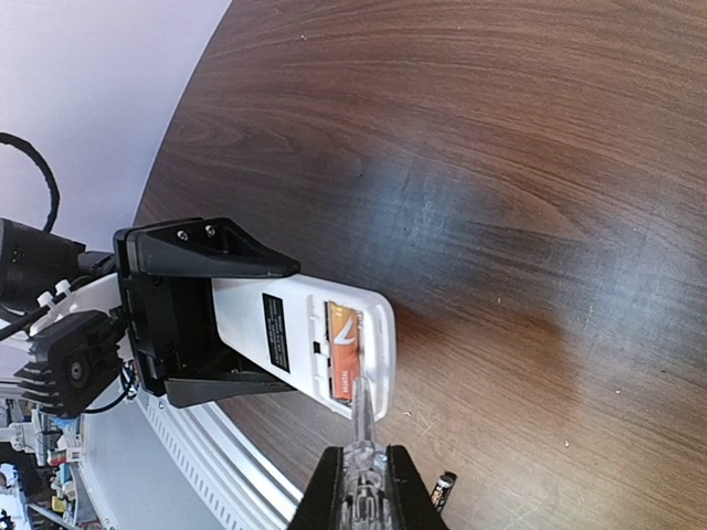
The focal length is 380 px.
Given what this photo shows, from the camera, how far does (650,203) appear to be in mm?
173

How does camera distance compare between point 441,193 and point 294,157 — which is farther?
point 294,157

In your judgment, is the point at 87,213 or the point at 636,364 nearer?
the point at 636,364

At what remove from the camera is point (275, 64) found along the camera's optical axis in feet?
1.30

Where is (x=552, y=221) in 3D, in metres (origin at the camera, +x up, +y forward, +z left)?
(0.025, 0.207, -0.118)

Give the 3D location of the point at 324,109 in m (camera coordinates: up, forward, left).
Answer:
(0.145, 0.335, 0.033)

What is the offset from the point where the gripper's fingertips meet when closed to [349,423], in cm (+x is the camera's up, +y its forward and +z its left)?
(-6.6, 17.2, 0.9)

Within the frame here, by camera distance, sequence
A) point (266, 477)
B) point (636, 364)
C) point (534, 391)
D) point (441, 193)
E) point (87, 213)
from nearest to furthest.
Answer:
1. point (636, 364)
2. point (534, 391)
3. point (441, 193)
4. point (266, 477)
5. point (87, 213)

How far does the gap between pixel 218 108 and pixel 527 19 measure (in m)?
0.39

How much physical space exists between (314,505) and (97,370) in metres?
0.13

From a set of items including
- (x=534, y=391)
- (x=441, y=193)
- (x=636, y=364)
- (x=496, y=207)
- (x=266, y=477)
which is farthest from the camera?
(x=266, y=477)

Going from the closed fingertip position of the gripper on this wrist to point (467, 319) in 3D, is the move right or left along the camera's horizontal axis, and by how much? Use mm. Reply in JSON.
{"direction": "right", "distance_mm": 67}

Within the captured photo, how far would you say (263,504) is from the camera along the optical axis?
299mm

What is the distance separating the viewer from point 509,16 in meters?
0.24

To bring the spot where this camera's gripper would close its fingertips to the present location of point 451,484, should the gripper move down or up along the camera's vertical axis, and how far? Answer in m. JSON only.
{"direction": "down", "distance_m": 0.089}

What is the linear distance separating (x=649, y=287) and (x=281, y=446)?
12.00 inches

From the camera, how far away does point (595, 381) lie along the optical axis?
177 millimetres

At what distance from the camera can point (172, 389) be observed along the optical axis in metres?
0.18

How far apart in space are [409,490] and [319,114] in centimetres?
33.1

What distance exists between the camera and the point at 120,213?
22.32 inches

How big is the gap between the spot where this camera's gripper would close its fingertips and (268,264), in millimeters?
100

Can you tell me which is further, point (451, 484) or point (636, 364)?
point (451, 484)

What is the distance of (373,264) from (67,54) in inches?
23.28

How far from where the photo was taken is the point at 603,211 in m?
0.19

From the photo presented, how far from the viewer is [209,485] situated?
0.35m

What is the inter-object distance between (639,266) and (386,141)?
0.20 m

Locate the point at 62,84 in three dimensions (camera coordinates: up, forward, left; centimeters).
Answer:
(28.2, 41.6, 47.0)
